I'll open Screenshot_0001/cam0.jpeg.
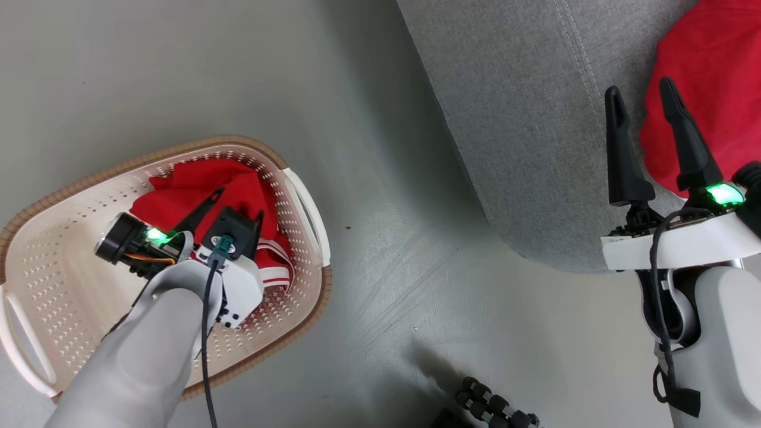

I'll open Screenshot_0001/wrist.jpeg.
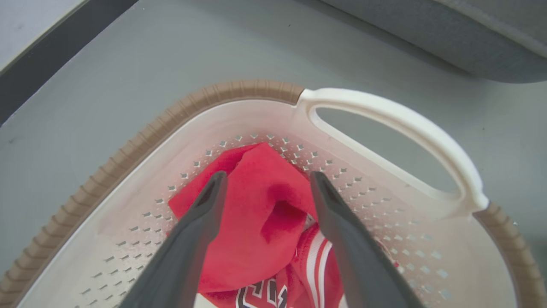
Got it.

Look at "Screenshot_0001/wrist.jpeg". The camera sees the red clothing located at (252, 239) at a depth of 0.145 m.
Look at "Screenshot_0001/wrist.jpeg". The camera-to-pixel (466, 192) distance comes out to 0.098 m.
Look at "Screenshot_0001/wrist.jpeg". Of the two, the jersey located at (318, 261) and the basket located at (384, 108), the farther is the jersey.
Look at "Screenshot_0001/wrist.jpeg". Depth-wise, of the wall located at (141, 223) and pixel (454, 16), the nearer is the wall located at (141, 223).
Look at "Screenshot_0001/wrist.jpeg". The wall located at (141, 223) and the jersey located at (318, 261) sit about 0.136 m from each other.
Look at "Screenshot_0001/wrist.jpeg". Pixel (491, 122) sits 0.329 m from the camera.
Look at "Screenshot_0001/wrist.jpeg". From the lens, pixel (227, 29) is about 0.347 m away.
